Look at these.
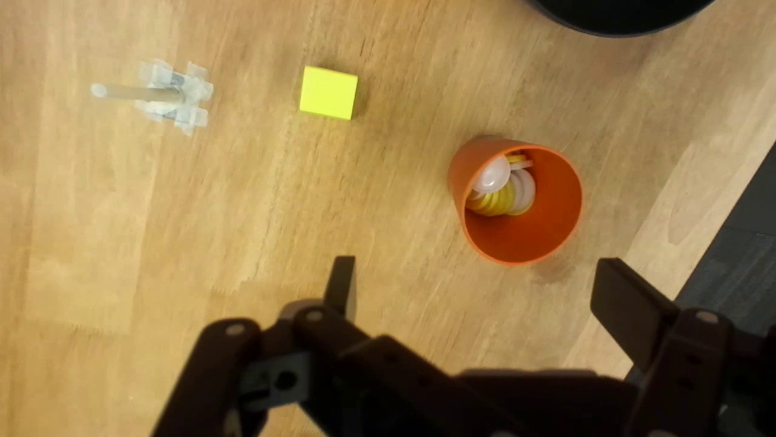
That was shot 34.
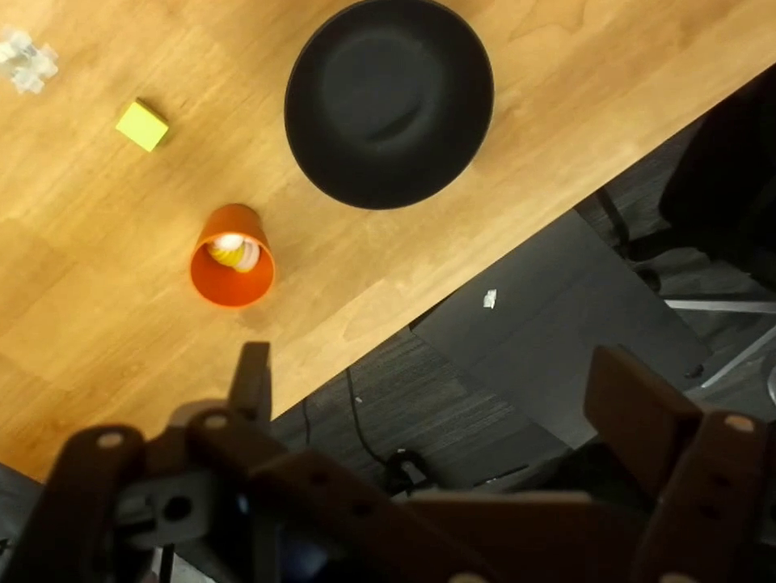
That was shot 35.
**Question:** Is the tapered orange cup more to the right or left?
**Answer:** Left

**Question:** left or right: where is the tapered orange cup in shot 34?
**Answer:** Right

